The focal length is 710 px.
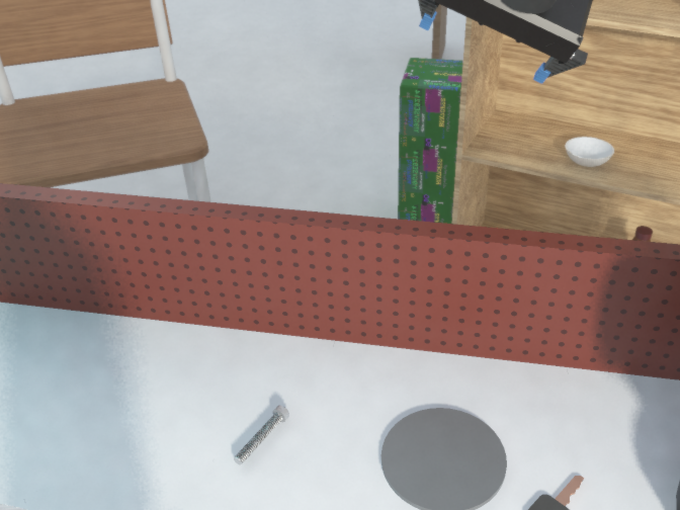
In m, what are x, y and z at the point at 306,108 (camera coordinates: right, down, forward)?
(-0.129, -0.560, 2.727)

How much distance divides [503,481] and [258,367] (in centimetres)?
22.2

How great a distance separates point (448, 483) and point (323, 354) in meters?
0.165

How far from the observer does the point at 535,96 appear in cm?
136.8

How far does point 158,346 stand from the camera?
63.1cm

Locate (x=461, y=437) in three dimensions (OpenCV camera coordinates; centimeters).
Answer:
(9.2, 13.8, 53.1)

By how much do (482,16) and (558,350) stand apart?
27.8 cm

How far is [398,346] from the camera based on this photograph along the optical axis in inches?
24.23

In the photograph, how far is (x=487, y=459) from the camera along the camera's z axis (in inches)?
20.24

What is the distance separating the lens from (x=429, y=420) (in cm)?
54.6

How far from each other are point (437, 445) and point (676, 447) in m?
0.179

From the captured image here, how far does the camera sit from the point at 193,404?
1.888ft

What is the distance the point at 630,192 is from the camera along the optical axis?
116.5cm

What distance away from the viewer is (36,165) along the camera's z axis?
4.869 feet

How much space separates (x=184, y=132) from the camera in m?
1.585

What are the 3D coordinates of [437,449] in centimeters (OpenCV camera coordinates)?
(7.2, 14.5, 52.3)
